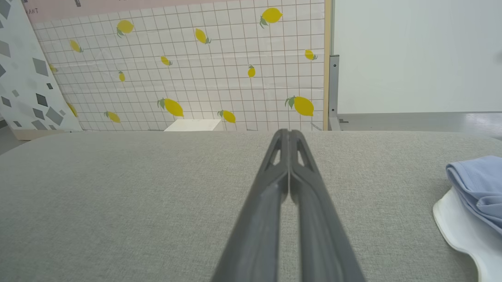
If this photo were mirrored left to right, would the lemon-patterned grid end up on the right half? Answer: yes
With x growing to the right, is centre_x minus the lemon-patterned grid's x greater than zero? Answer: yes
